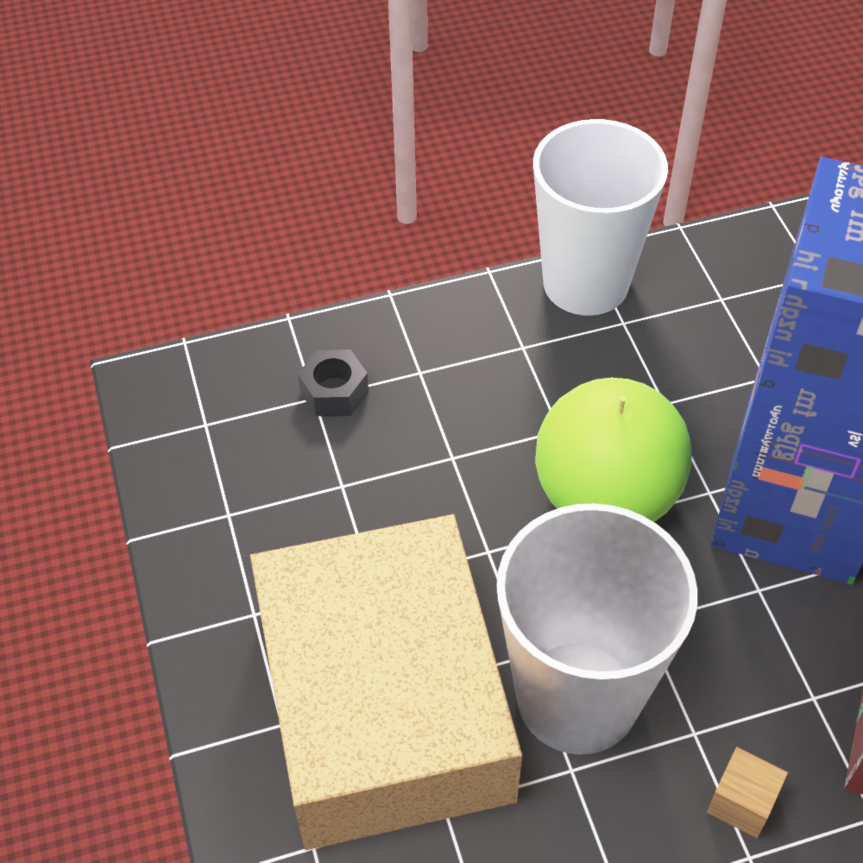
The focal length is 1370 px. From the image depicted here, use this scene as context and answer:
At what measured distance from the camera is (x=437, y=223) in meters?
1.95

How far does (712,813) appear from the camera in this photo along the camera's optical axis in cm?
59.8

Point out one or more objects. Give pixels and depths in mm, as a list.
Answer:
- cube (746, 792): 581 mm
- cup (591, 620): 629 mm

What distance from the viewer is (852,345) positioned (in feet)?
1.76

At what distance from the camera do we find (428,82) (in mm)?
2133

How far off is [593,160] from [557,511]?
25.4cm

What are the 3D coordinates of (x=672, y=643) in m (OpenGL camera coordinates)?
(0.094, -0.083, -0.535)

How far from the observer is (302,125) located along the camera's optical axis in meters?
2.08

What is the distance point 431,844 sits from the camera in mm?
593

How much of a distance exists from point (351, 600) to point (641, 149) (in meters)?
0.30

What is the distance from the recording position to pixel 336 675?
1.906 feet

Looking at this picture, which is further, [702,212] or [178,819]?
[702,212]

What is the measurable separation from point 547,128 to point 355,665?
160.1cm

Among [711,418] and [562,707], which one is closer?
[562,707]

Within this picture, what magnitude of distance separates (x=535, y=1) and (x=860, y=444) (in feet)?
5.95

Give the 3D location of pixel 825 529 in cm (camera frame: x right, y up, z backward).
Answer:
(18.4, -4.6, -63.7)

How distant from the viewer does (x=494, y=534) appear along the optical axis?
0.69 metres

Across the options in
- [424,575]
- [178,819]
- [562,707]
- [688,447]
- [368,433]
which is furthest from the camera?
[178,819]
